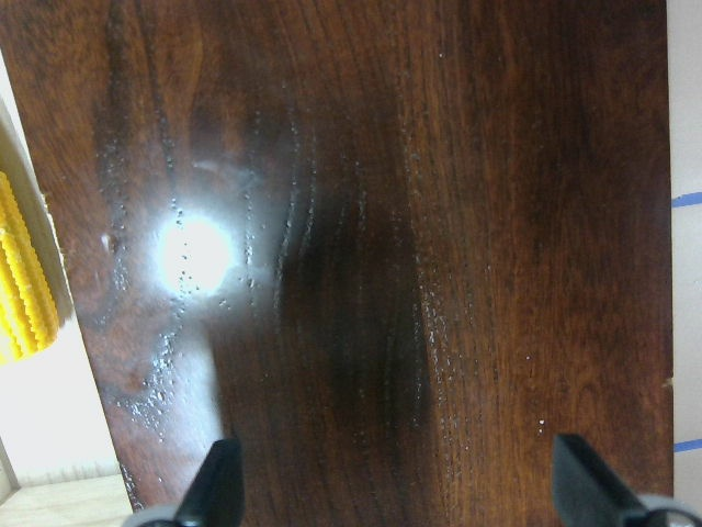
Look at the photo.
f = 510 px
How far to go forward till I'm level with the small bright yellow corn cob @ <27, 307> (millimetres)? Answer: 108 mm
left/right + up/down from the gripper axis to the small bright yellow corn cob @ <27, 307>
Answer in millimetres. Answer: 185 mm to the left / 23 mm up
